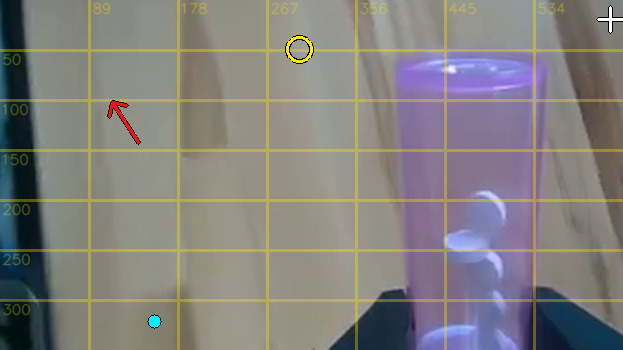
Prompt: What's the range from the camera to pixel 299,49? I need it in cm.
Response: I'd say 33.8 cm.

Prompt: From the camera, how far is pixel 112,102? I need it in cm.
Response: The depth is 38.7 cm.

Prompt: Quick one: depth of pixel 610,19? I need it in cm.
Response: About 26.6 cm.

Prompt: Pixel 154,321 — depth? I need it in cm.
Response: Around 34.3 cm.

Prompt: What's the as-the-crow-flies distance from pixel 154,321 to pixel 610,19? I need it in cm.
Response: ~28.2 cm

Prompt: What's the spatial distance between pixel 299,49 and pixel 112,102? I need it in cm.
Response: Around 12.5 cm.

